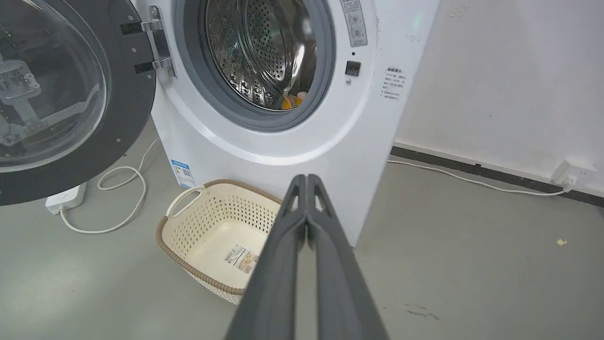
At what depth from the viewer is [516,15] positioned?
2.065 feet

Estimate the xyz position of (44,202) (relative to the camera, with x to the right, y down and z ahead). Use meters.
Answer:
(-0.882, 0.117, 0.750)

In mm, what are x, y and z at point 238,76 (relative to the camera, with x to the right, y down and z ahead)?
(-215, -316, 795)

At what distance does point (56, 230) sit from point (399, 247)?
103.3 cm

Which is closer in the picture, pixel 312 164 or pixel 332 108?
pixel 332 108

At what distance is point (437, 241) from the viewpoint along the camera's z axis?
69.3 centimetres

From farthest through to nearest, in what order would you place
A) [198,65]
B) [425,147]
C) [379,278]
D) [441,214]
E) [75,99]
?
1. [425,147]
2. [441,214]
3. [379,278]
4. [198,65]
5. [75,99]

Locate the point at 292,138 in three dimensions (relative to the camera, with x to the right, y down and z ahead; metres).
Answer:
(-0.019, -0.067, 0.512)

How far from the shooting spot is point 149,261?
1.986ft

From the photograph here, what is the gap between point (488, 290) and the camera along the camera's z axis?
0.582 meters

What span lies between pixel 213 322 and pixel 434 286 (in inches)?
21.59

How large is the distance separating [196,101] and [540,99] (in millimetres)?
1053

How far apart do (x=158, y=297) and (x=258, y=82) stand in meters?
0.712

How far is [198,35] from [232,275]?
1.866 feet

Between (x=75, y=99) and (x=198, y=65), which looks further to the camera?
(x=198, y=65)

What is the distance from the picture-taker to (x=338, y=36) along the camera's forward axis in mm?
363

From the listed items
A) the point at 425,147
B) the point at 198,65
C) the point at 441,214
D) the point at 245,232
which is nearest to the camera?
the point at 198,65

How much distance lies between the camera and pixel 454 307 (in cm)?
54.9

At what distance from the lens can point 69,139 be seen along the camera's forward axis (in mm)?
368

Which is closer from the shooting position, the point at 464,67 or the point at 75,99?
the point at 75,99

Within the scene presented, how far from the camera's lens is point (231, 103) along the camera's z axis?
563 millimetres

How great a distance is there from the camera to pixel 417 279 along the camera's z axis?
1.975 feet

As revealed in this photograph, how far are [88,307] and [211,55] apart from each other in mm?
659
